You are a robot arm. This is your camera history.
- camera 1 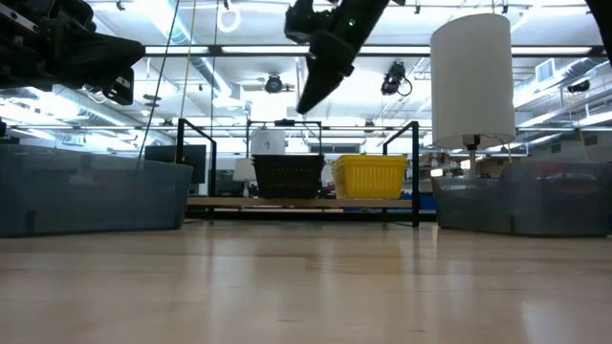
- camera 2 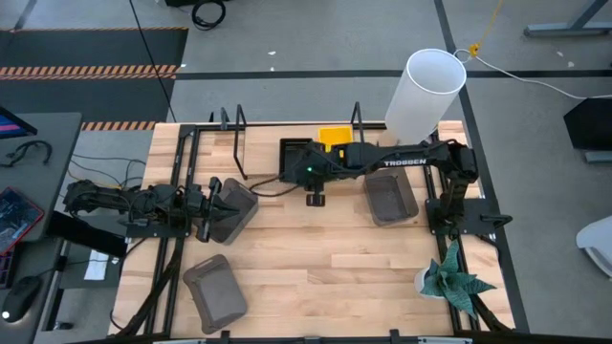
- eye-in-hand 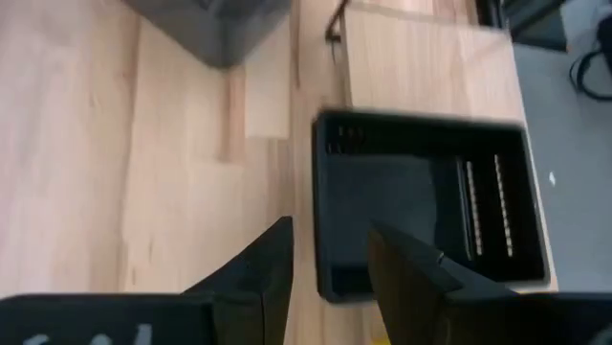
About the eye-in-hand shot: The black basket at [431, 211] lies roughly 22 cm from the fingertips.
